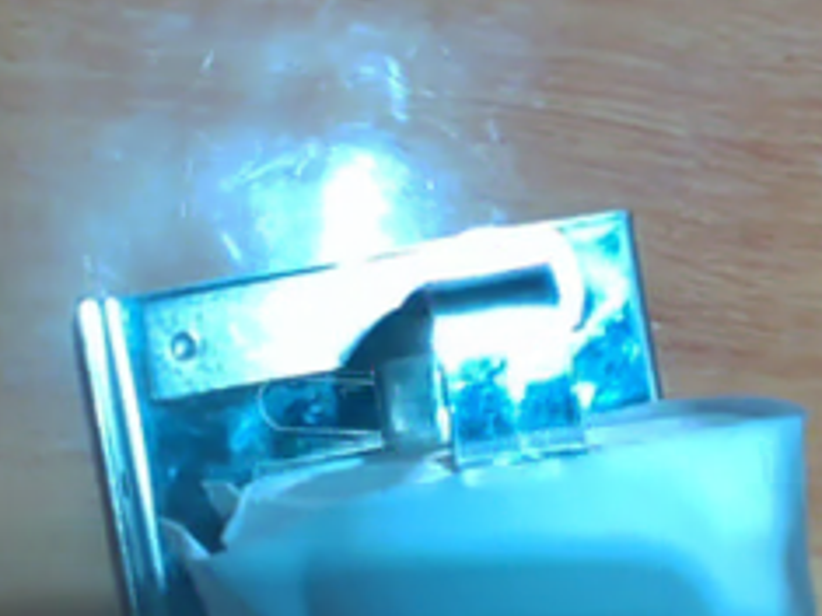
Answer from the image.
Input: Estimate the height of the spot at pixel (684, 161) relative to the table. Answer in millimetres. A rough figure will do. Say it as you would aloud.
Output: Zero millimetres.
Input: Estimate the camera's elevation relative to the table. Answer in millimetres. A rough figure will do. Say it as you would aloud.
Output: Two hundred eighty-eight millimetres.
